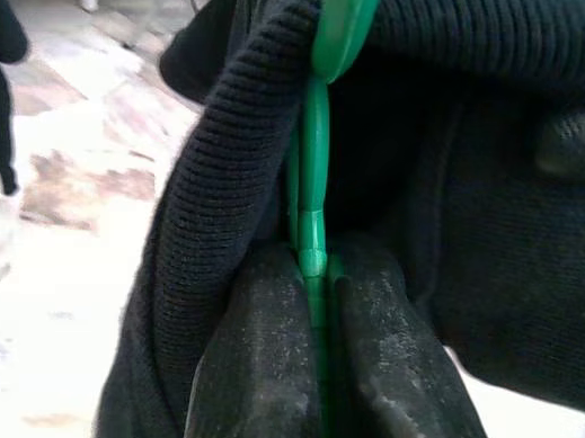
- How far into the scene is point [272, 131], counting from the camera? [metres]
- It's roughly 0.069 m from the lens.
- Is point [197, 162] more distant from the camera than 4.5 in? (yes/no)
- No
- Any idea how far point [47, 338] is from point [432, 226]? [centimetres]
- 94.5 cm
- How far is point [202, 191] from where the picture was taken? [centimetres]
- Looks like 7.2 cm.
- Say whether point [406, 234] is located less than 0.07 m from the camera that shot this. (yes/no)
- No
